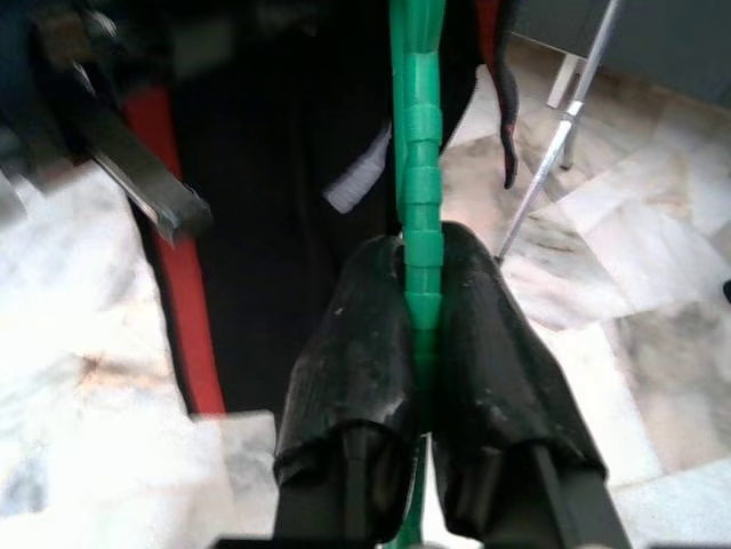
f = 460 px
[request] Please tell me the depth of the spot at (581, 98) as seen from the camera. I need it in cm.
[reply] 93.5 centimeters
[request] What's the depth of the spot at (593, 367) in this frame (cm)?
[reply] 95.5 centimeters
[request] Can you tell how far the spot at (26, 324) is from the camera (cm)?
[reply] 98.4 centimeters
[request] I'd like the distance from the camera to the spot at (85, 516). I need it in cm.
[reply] 77.5 centimeters
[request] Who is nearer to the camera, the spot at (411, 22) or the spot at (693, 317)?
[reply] the spot at (411, 22)
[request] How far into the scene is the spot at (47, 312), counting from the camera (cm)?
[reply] 100.0 centimeters
